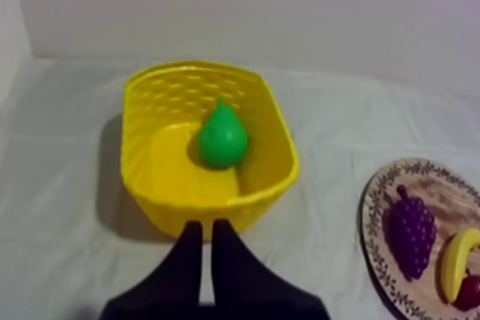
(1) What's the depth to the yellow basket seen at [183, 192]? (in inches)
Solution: 17.7 in
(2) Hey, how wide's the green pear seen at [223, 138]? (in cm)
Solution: 7.0 cm
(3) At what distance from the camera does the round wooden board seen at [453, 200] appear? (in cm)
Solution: 45.8 cm
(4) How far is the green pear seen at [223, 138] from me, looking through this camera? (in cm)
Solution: 45.0 cm
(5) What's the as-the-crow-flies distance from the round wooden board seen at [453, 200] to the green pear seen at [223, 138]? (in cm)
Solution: 43.1 cm
